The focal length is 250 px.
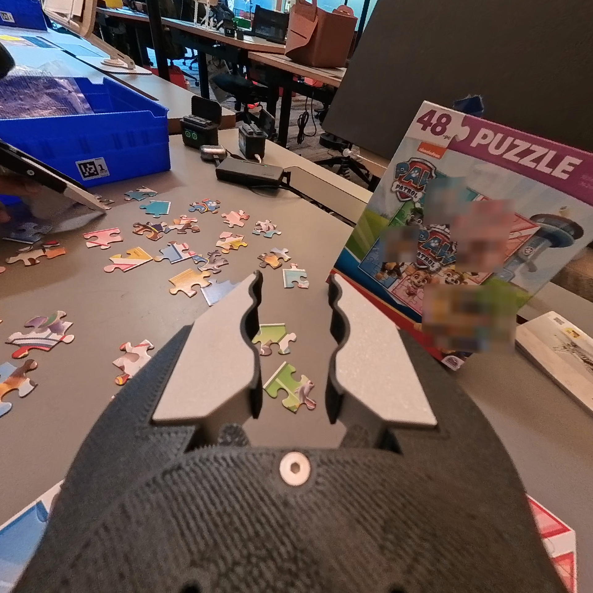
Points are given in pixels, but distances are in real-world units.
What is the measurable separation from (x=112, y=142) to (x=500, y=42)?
20.44 inches

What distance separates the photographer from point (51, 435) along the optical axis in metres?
0.189

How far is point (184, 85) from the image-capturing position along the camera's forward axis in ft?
10.382

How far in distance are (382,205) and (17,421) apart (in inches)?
14.84

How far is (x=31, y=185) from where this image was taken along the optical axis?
11.61 inches

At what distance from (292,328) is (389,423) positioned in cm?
23.1

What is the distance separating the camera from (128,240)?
0.345 metres

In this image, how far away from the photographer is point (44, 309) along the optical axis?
0.840 feet

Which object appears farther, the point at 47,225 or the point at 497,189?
the point at 47,225

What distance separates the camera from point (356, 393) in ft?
0.226

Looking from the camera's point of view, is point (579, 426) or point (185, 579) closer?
point (185, 579)

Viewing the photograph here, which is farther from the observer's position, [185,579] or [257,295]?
[257,295]

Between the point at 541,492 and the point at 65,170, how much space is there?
27.04 inches

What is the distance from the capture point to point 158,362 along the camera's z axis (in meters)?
0.078

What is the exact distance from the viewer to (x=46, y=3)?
31.17 inches

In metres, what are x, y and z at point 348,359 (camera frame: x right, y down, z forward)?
(0.016, 0.020, 0.079)

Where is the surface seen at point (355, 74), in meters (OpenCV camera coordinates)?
(0.077, -0.291, 0.327)

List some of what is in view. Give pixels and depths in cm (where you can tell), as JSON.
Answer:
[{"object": "puzzle box", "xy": [481, 224]}, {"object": "blue bin", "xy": [80, 128], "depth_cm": 35.7}, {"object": "black power brick", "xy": [248, 170], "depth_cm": 50.1}, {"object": "flat white board", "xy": [561, 353], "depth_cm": 32.9}]
